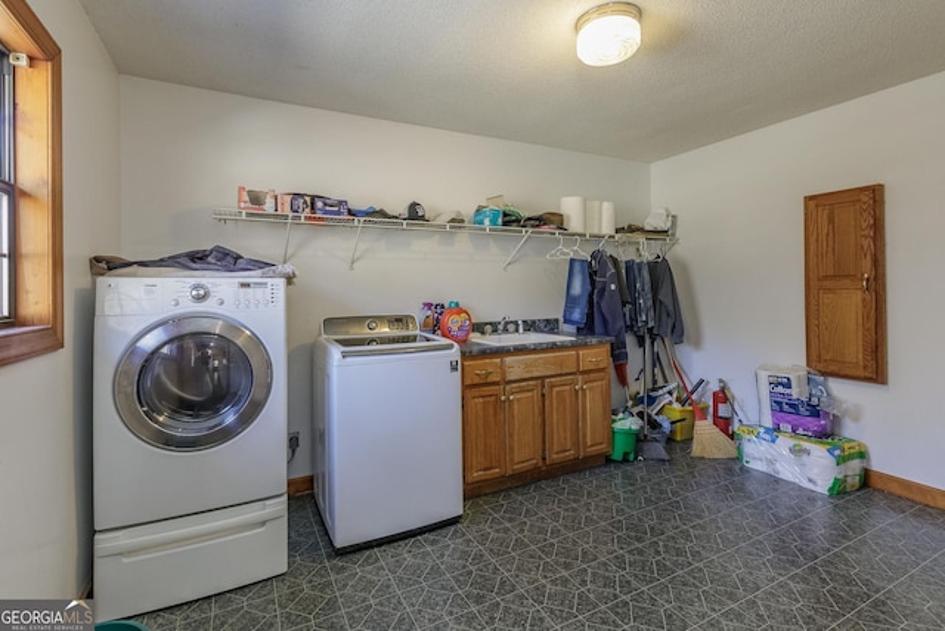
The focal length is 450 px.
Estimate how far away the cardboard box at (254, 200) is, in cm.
252.5
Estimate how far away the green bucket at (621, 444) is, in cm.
319.9
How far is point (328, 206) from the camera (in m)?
2.64
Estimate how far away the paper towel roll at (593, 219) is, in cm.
368.8
